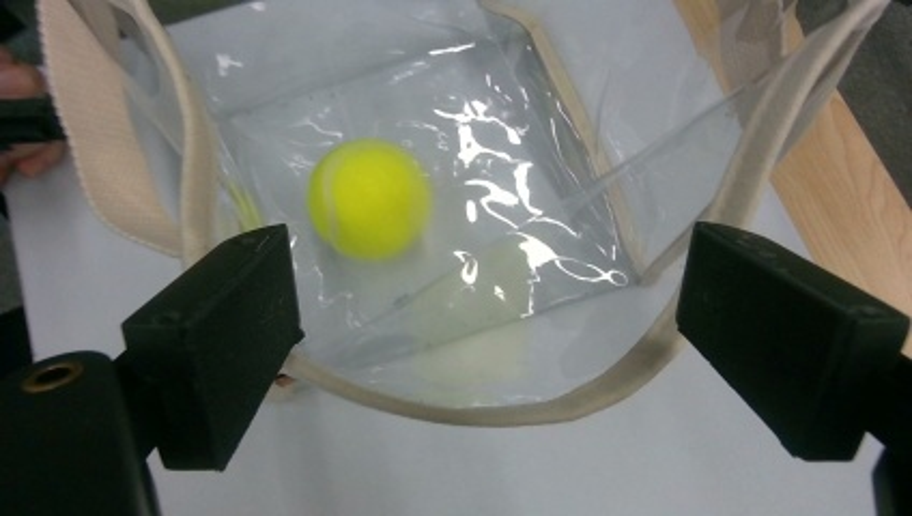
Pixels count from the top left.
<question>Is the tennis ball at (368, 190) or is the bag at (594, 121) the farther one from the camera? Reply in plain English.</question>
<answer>Farther: the bag</answer>
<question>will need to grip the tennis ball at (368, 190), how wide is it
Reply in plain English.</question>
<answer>Just about 7.6 cm.</answer>
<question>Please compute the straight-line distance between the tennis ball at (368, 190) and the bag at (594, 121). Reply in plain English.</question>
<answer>Somewhere around 16.3 cm.</answer>
